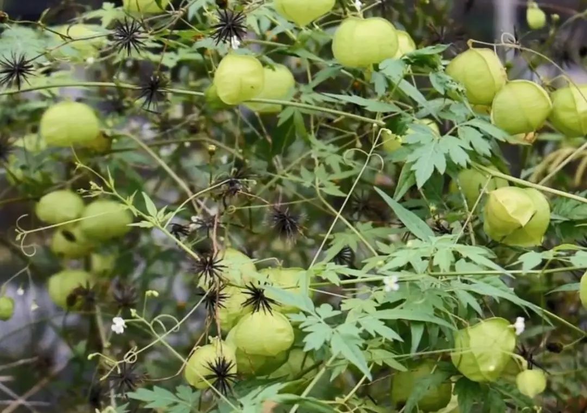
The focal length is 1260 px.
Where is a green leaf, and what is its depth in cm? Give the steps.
Pixel: (408, 218)
Edges: (375, 188), (429, 237)
Span in the image = sqrt((429 - 375)**2 + (237 - 188)**2) = 73 px
Actual span ~ 3.4 cm
Distance = focal length * actual span / span in the image = 1260 * 3.4 / 73 = 58.7 cm
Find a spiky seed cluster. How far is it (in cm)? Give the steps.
Pixel: (129, 36)
Edges: (124, 17), (130, 55)
Span in the image = sqrt((130 - 124)**2 + (55 - 17)**2) = 38 px
Actual span ~ 1.9 cm
Distance = focal length * actual span / span in the image = 1260 * 1.9 / 38 = 63.0 cm
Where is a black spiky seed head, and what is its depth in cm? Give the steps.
Pixel: (221, 374)
Edges: (218, 356), (225, 395)
Span in the image = sqrt((225 - 218)**2 + (395 - 356)**2) = 40 px
Actual span ~ 1.7 cm
Distance = focal length * actual span / span in the image = 1260 * 1.7 / 40 = 53.5 cm
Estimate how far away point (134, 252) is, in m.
0.833
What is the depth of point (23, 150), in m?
0.830
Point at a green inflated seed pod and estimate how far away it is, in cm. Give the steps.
Pixel: (484, 349)
Edges: (461, 373), (509, 323)
Span in the image = sqrt((509 - 461)**2 + (373 - 323)**2) = 69 px
Actual span ~ 3.1 cm
Distance = focal length * actual span / span in the image = 1260 * 3.1 / 69 = 56.6 cm
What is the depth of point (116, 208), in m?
0.739
